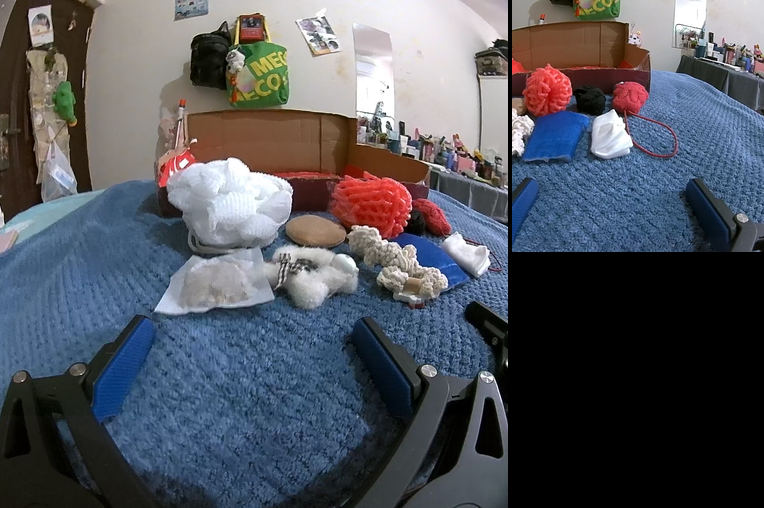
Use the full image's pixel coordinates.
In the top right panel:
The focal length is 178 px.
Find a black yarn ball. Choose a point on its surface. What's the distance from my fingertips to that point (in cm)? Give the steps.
Where the fingertips would meet: pixel (613, 178), depth ~ 12.9 cm
Black yarn ball: pixel (589, 98), depth ~ 20.2 cm
Forward = object depth - fingertip depth = 20.2 - 12.9 = 7.3 cm
Right of the fingertips ~ -2.7 cm
Down from the fingertips ~ -7.1 cm
Total distance = sqrt(forward**2 + right**2 + down**2) = sqrt(7.3**2 + (-2.7)**2 + (-7.1)**2) = 10.5 cm
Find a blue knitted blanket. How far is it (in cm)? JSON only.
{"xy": [713, 131], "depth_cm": 17.6}
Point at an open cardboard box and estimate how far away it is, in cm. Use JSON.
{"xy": [571, 50], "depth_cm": 46.7}
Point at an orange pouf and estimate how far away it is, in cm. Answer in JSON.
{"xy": [547, 92], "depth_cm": 17.4}
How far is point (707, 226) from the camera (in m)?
0.07
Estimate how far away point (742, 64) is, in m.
1.11
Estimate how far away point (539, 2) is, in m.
1.08
